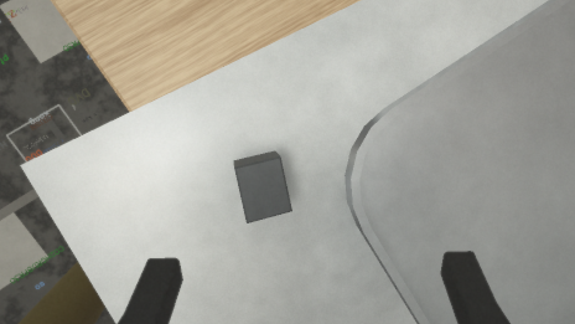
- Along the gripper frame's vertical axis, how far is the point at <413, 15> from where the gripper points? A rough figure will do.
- Up: 27 millimeters
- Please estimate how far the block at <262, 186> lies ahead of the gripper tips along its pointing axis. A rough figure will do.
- 97 millimeters
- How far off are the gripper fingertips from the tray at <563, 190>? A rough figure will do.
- 248 millimeters
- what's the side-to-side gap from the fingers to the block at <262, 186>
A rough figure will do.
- Left: 27 millimeters
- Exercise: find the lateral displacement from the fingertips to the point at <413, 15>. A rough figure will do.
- Right: 67 millimeters
